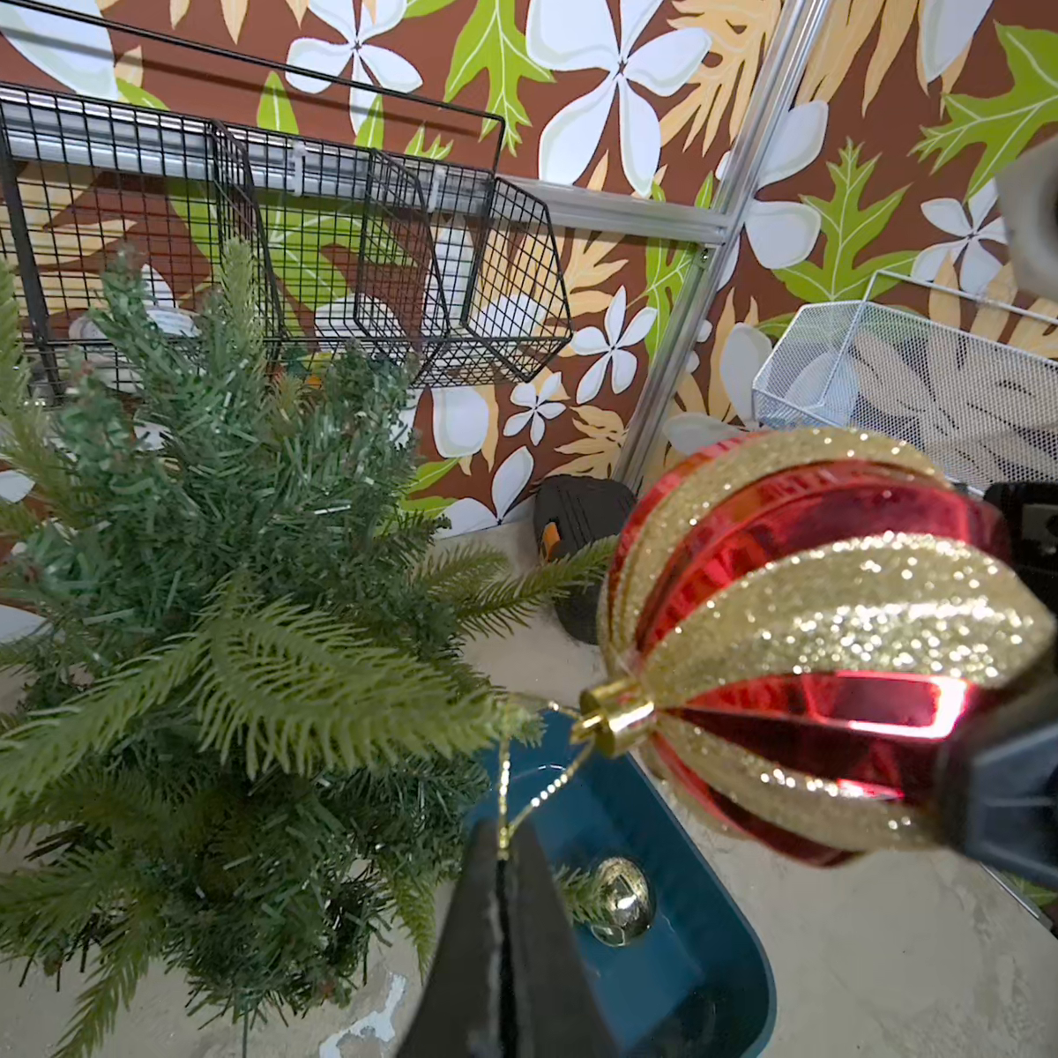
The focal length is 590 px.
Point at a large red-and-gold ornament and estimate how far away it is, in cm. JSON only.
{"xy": [820, 614], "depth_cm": 8.5}
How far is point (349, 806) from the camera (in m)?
0.23
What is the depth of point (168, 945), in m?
0.21
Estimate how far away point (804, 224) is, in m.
0.67
